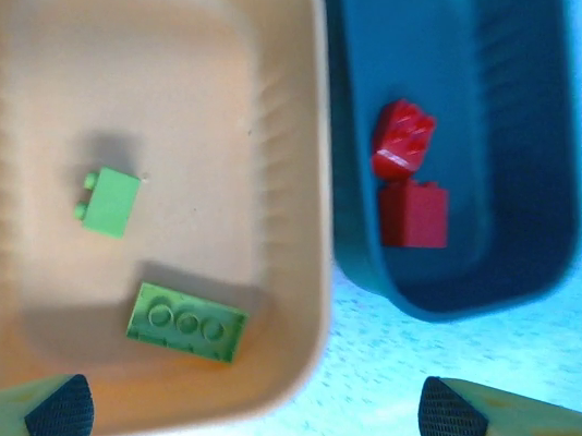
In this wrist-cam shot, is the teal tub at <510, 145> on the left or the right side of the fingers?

right

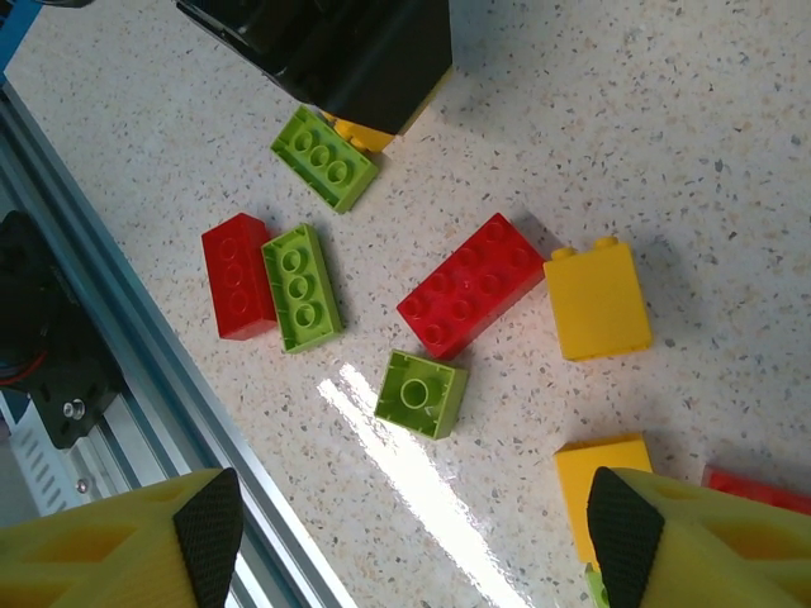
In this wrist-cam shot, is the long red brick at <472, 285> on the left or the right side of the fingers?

right

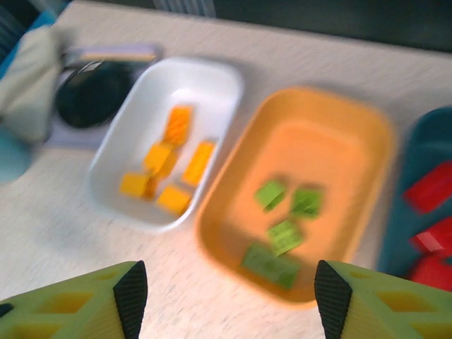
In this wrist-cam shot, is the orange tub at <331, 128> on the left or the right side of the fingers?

right

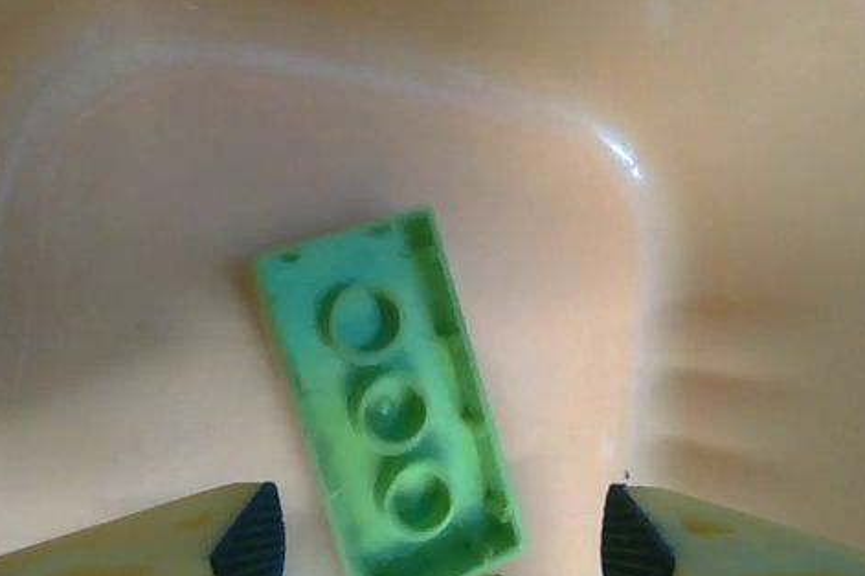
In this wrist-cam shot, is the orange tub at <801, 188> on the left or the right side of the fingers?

right

